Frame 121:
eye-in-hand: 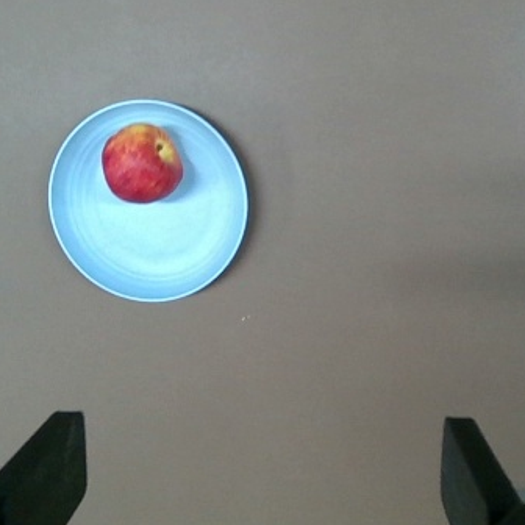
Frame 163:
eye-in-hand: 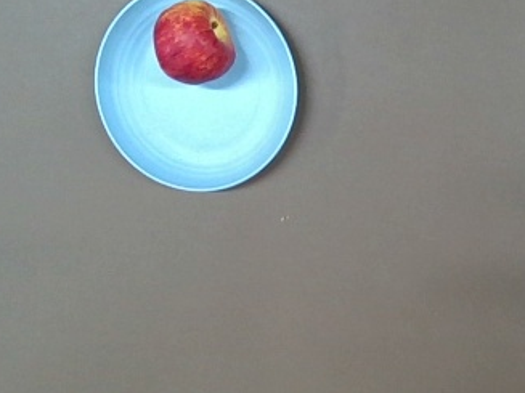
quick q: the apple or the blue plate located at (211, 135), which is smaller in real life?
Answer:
apple
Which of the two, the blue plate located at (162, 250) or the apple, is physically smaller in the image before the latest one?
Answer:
apple
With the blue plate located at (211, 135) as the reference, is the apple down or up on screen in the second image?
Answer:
up
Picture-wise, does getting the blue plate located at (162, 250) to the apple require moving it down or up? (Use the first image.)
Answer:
up
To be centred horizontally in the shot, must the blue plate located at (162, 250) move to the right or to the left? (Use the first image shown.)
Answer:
right
